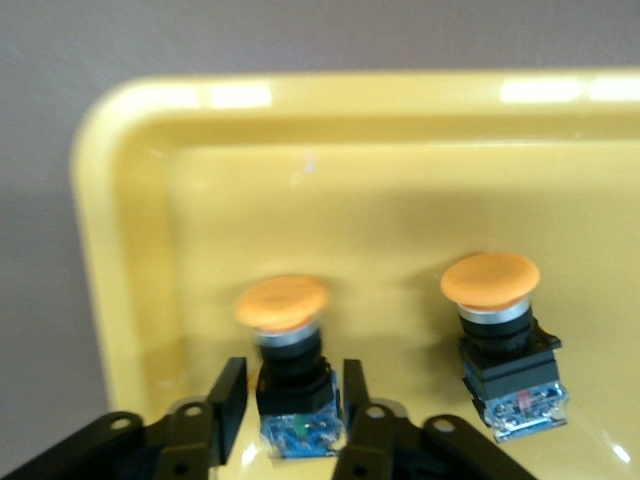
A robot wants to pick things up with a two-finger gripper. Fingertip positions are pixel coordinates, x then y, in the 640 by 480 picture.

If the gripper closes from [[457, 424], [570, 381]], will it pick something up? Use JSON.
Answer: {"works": true}

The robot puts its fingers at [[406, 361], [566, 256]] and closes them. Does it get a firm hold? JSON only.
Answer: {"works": true}

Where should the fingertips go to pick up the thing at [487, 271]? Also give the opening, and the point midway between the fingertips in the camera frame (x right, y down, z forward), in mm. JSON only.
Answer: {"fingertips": [[434, 353], [561, 316]], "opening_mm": 61, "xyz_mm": [82, 44, 180]}

